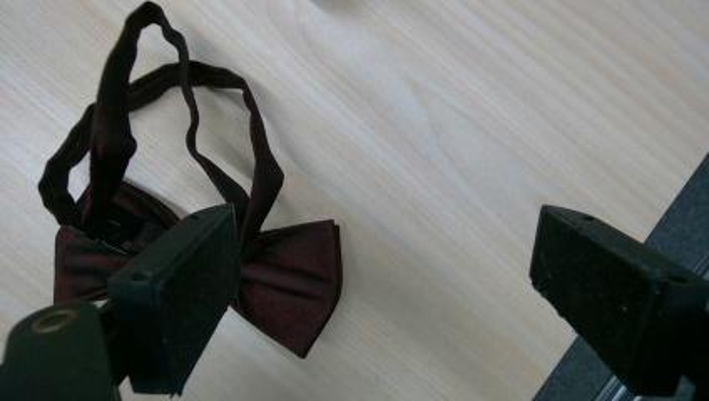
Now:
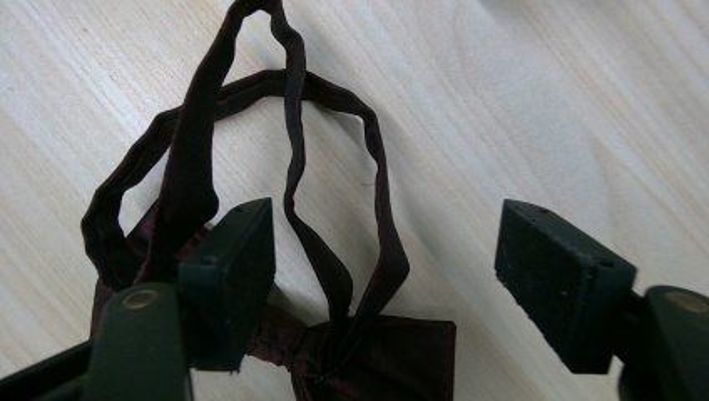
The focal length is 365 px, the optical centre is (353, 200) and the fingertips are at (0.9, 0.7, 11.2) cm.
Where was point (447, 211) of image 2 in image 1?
[317, 145]
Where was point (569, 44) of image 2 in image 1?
[377, 20]
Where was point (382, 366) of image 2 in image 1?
[283, 260]
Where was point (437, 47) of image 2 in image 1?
[288, 35]
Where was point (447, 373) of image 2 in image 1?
[333, 255]
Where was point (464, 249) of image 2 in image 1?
[334, 170]
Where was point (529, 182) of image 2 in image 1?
[370, 116]
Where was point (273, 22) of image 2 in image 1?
[163, 30]
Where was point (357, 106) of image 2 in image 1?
[233, 78]
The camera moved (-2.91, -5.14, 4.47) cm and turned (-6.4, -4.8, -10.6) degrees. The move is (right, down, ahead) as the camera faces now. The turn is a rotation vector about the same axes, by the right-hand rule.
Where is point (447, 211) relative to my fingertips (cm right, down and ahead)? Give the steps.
Same point in image 1: (317, 145)
Lens distortion: small
Corrected for the turn = (317, 145) rotated by (6.4, 4.8, 10.6) degrees = (362, 100)
Disparity in y = 100 − 211 = -111 px
Pixels from centre = 100 − 200 = -100 px
Depth = (focal length × move down − pixels from centre × move ahead) / disparity = (365 × (-5.14) − (-100) × 4.47) / (-111) = (-1876.1 − (-447)) / (-111) = -1429.1 / (-111) = 12.9 cm
Right of the camera = (x − centre x) × depth / focal length = (447 − 353) × 12.9 / 365 = 3.3 cm
Down from the camera = (y − centre y) × depth / focal length = (211 − 200) × 12.9 / 365 = 0.4 cm
From the fingertips = (right, down, depth) − fingertips = (3.3, 0.4, 12.9) − (0.9, 0.7, 11.2) = (2.4, -0.3, 1.7) cm
Between the fingers? no
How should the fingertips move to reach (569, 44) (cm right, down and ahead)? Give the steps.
Same point in image 1: (377, 20)
Lens distortion: small
Corrected for the turn = (377, 20) rotated by (6.4, 4.8, 10.6) degrees = (450, -25)
Disparity in x = 450 − 569 = -119 px
Pixels from centre = 450 − 353 = 97 px
Depth = (focal length × move right − pixels from centre × move ahead) / disparity = (365 × (-2.91) − 97 × 4.47) / (-119) = (-1062.15 − 433.59) / (-119) = -1495.74 / (-119) = 12.6 cm
Right of the camera = (x − centre x) × depth / focal length = (569 − 353) × 12.6 / 365 = 7.5 cm
Down from the camera = (y − centre y) × depth / focal length = (44 − 200) × 12.6 / 365 = -5.4 cm
From the fingertips = (right, down, depth) − fingertips = (7.5, -5.4, 12.6) − (0.9, 0.7, 11.2) = (6.6, -6.1, 1.4) cm
Between the fingers? no
